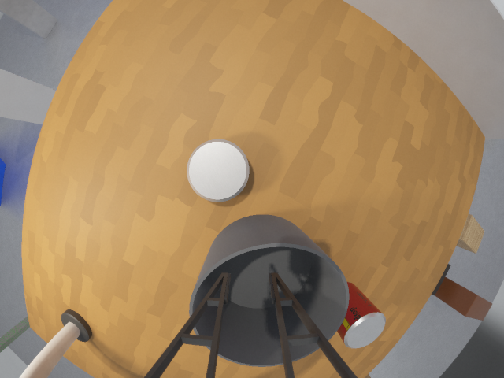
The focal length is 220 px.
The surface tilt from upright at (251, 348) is 0°.
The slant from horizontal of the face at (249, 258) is 0°.
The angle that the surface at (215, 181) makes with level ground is 0°.
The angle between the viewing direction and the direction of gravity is 6°.
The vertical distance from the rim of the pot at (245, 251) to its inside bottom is 130mm.
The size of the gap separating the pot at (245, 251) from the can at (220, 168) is 36mm.
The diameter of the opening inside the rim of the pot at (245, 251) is 170mm.
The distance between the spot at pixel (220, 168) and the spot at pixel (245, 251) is 128mm.
